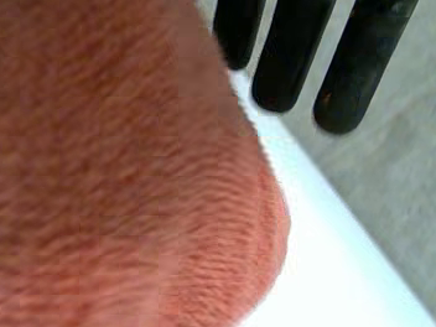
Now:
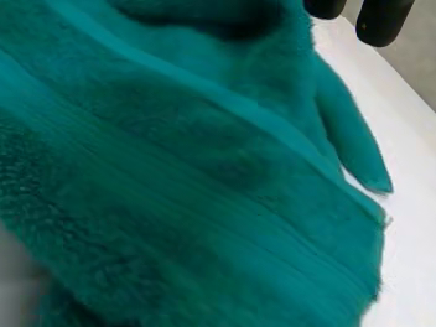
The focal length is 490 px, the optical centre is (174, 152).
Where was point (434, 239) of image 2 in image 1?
[332, 326]
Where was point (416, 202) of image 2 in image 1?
[312, 278]
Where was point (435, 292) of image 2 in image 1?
out of view
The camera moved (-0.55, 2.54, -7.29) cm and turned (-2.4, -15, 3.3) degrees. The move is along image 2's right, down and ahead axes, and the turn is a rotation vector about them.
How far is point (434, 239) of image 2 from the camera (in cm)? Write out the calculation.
Match in image 1: (332, 326)
Lens distortion: small
Without the rotation = (332, 326) rotated by (2.4, 15, -3.3) degrees = (498, 310)
Parallax in y = 310 - 239 = 71 px
Pixels from centre = 310 - 152 = 158 px
Depth = (focal length * move down - pixels from centre * move ahead) / parallax = (490 * 2.54 - 158 * (-7.29)) / 71 = (1244.6 - (-1151.82)) / 71 = 2396.42 / 71 = 33.8 cm
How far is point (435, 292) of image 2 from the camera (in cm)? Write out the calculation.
Match in image 1: out of view, so can't triangulate
Depth ≈ 28.3 cm
